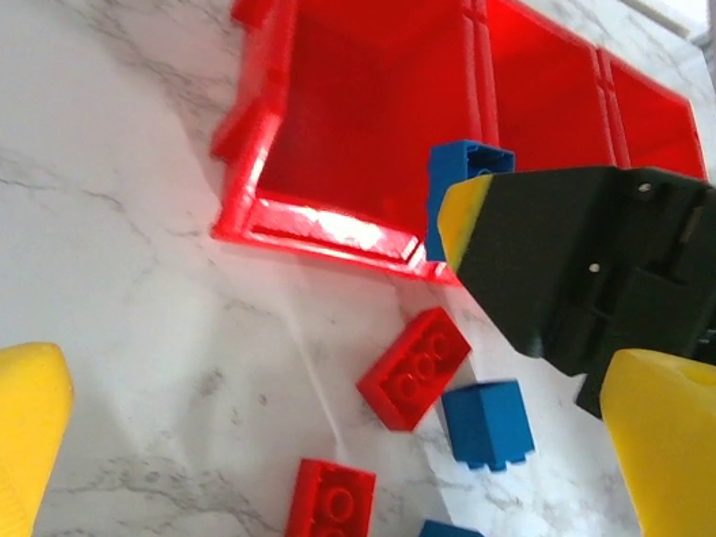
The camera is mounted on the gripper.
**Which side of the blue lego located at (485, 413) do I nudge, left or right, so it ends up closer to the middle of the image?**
Right.

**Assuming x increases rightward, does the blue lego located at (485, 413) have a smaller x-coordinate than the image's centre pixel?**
No.

